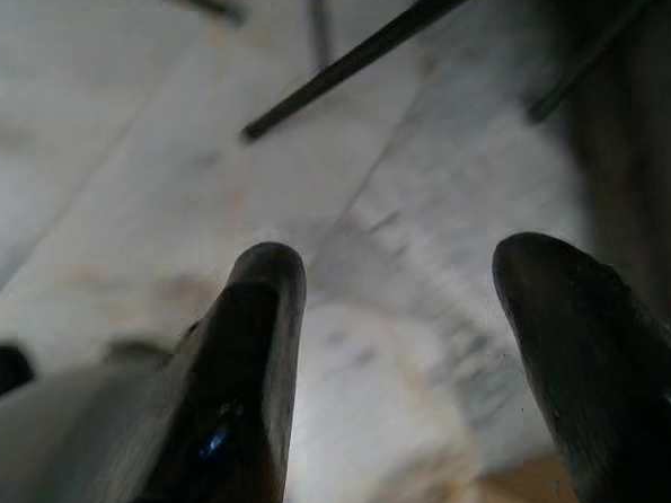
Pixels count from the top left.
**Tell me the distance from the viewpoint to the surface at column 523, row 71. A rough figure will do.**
79 cm

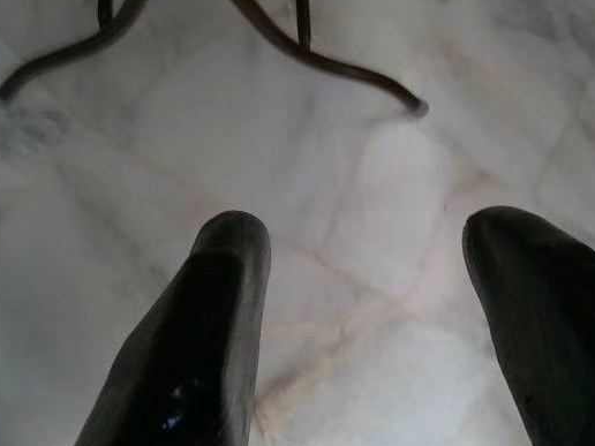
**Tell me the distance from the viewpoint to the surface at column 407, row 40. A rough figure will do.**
77 cm

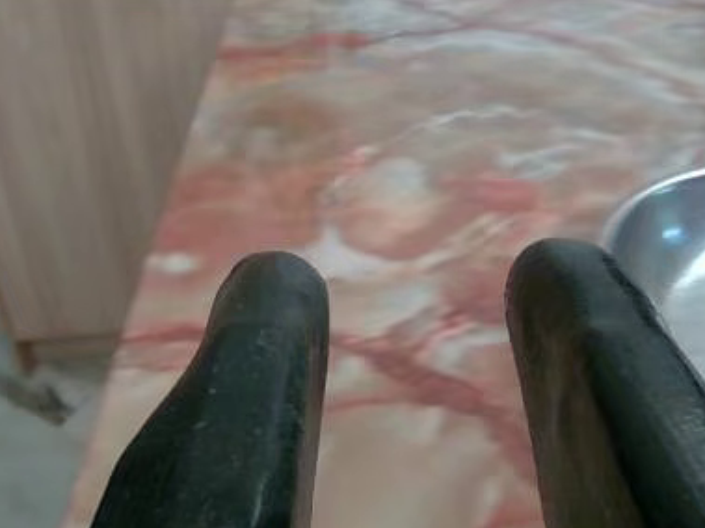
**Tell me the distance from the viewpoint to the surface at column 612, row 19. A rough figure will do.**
61 cm

